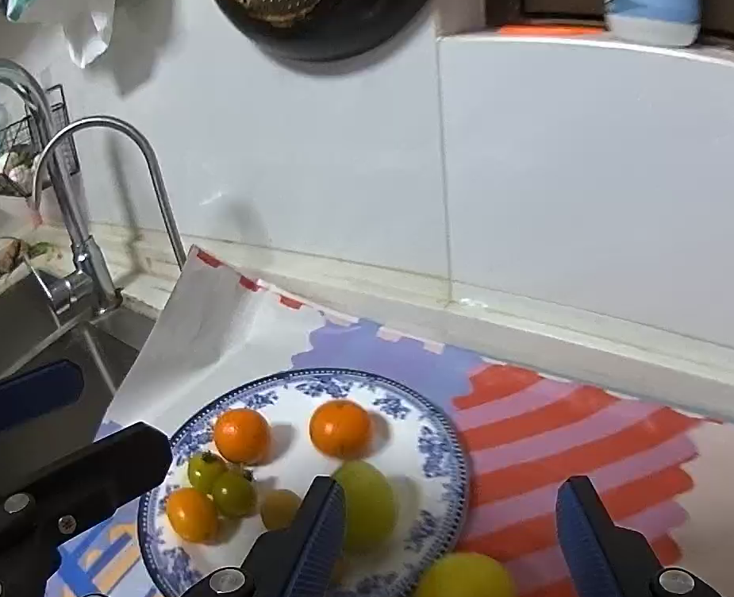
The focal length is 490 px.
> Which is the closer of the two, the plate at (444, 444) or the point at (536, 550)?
point at (536, 550)
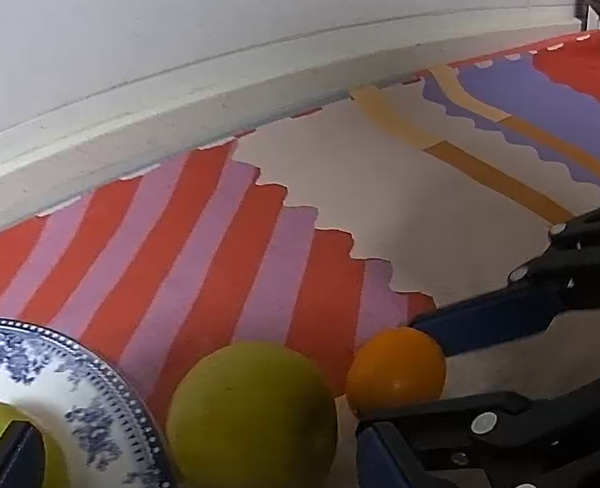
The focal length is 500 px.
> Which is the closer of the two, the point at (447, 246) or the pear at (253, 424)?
pear at (253, 424)
